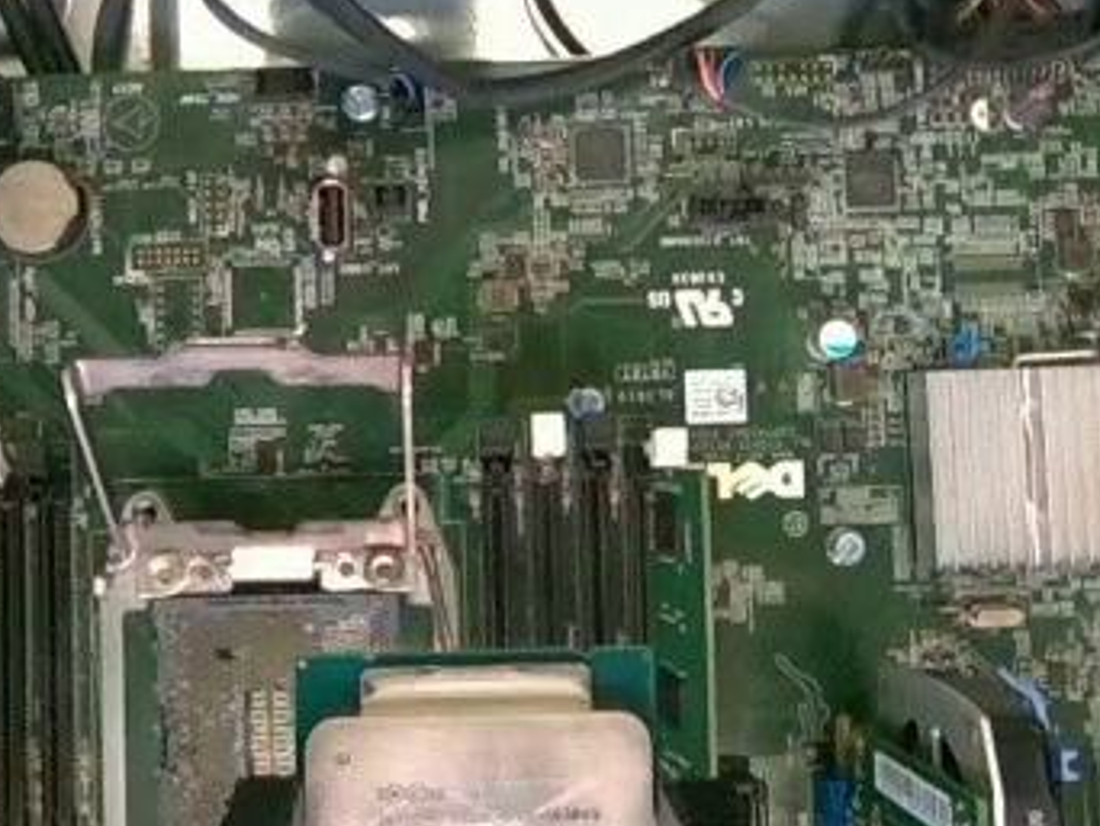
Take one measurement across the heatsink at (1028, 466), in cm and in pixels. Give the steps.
Actual span ≈ 4.1 cm
Edge pixels: (1024, 366), (1034, 569)
Span in pixels = √((1034 − 1024)² + (569 − 366)²) = 203 px
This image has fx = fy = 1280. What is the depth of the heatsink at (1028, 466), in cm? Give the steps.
Depth = focal length × actual span ÷ span in pixels = 1280 × 4.1 ÷ 203 = 25.9 cm
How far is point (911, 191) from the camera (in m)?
0.275
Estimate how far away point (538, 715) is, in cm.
15.9
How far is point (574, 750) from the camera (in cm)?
15.7
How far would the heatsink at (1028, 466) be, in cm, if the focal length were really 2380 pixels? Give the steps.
Depth = focal length × actual span ÷ span in pixels = 2380 × 4.1 ÷ 203 = 48.1 cm
